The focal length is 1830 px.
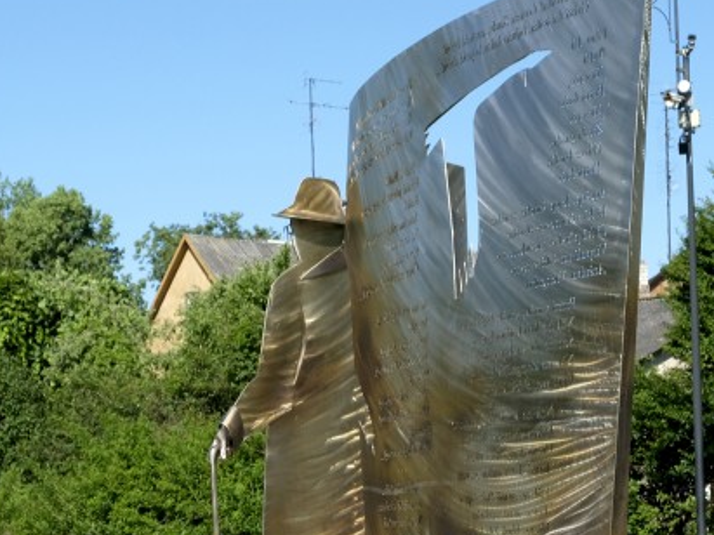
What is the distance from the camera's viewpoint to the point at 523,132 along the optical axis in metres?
9.35

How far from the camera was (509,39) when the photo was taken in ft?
31.6

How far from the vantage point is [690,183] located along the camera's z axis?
24550 mm

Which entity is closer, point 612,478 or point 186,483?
point 612,478

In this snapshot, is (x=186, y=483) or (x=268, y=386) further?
(x=186, y=483)

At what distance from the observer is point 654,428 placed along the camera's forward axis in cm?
3016

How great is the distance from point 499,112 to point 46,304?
1421 inches

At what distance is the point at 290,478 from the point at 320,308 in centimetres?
110

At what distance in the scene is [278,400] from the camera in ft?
38.1

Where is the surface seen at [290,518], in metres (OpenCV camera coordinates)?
(-0.42, 1.59, 11.61)

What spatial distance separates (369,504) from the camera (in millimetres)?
10897

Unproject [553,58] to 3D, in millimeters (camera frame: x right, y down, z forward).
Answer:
(996, -1061, 9231)

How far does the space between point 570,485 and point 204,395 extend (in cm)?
3055

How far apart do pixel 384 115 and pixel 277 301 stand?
152 centimetres

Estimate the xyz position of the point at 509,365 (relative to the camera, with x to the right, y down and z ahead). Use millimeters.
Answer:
(773, 496, 9209)

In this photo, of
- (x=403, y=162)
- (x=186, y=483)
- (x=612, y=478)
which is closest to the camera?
(x=612, y=478)

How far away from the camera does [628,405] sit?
853cm

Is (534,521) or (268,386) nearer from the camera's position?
(534,521)

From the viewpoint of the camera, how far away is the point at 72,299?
5450 cm

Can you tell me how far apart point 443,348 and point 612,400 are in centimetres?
141

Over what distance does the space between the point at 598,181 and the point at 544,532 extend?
1.74 meters

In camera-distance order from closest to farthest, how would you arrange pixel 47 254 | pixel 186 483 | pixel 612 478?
pixel 612 478 → pixel 186 483 → pixel 47 254

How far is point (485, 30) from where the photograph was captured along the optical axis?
9854 millimetres
